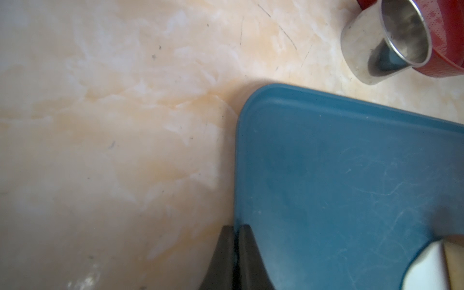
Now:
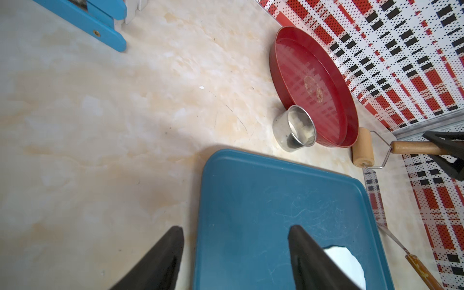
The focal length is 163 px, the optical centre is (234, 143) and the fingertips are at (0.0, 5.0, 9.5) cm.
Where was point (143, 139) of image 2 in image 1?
[113, 68]
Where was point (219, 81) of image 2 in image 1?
out of view
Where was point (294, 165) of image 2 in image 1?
[387, 111]
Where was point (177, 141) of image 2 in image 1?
[176, 71]
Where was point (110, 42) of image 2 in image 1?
out of view
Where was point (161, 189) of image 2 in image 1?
[154, 153]
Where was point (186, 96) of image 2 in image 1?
out of view
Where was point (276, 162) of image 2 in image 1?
[359, 106]
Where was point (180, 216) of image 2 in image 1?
[191, 197]
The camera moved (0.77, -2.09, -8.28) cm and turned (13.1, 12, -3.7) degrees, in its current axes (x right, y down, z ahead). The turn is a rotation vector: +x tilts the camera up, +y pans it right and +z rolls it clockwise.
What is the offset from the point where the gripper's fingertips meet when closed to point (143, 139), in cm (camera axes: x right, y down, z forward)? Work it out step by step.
In image 1: (113, 68)
Lens distortion: small
Without the rotation = (113, 68) rotated by (-13.1, -12, 3.7) degrees = (70, 90)
Parallax in x = 70 - 143 = -73 px
Pixels from centre = 70 - 234 = -164 px
Depth = (focal length · move right - pixels from centre · move ahead) / parallax = (163 · 0.77 - (-164) · (-8.28)) / (-73) = (125.51 - 1357.92) / (-73) = -1232.41 / (-73) = 16.9 cm
Right of the camera = (x - centre x) · depth / focal length = (143 - 234) · 16.9 / 163 = -9.4 cm
Down from the camera = (y - centre y) · depth / focal length = (139 - 143) · 16.9 / 163 = -0.4 cm
Offset = (right, down, depth) - fingertips = (-9.4, -0.4, 16.9) - (0.0, 5.0, 9.5) = (-9.4, -5.4, 7.4) cm
Would the fingertips close on that exact spot? no
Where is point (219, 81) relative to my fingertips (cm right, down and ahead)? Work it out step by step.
In image 1: out of view, so can't triangulate
Depth ≈ 24.9 cm
Right of the camera ≈ -2.4 cm
Down from the camera ≈ -8.9 cm
Offset = (right, down, depth) - fingertips = (-2.4, -8.9, 24.9) - (0.0, 5.0, 9.5) = (-2.4, -13.9, 15.4) cm
Would the fingertips close on that exact spot? no
